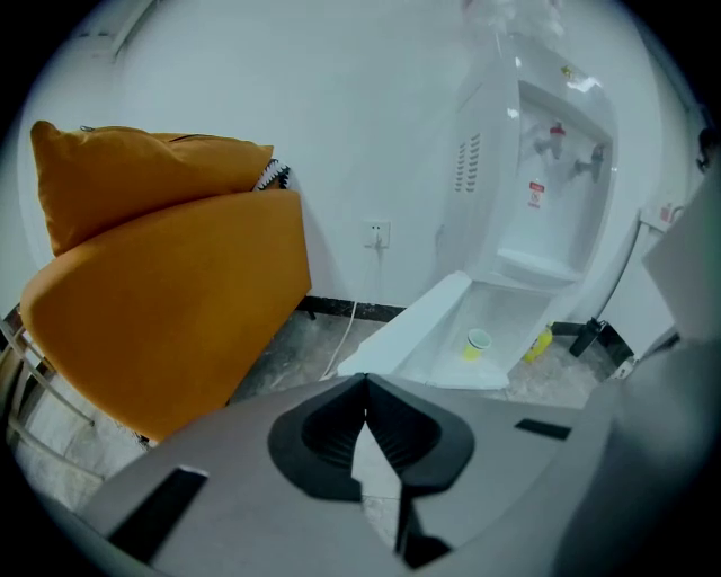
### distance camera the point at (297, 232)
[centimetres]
54

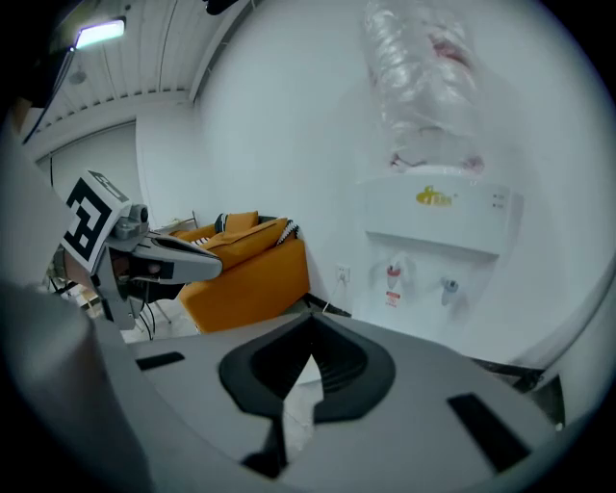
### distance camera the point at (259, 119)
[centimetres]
76

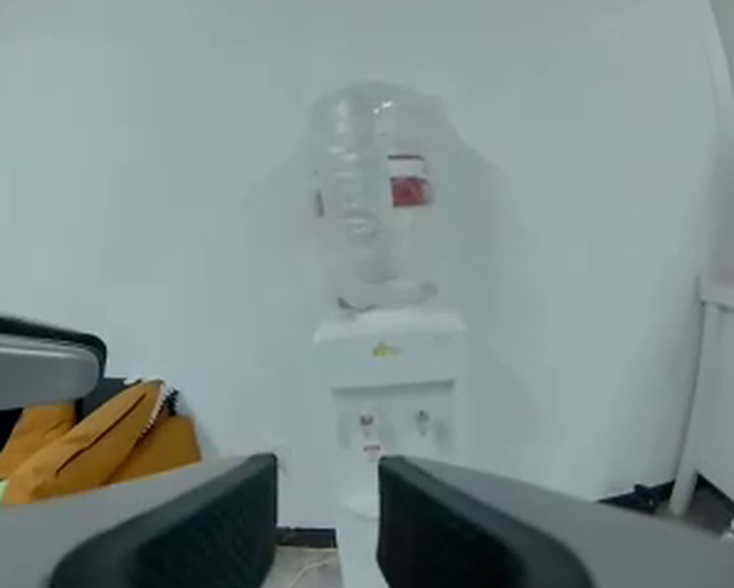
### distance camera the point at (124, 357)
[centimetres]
103

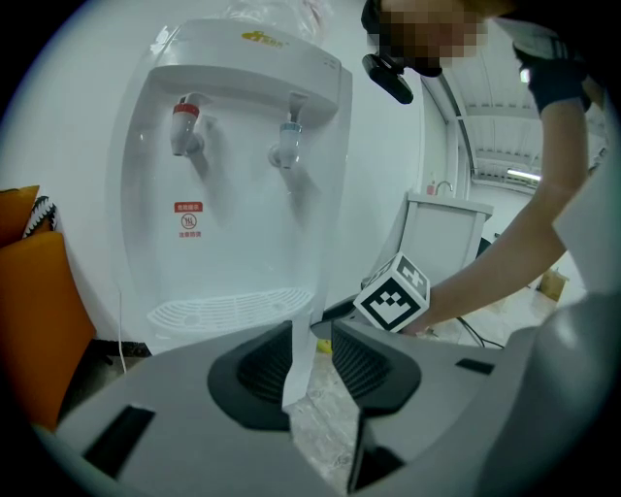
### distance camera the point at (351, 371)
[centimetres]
8

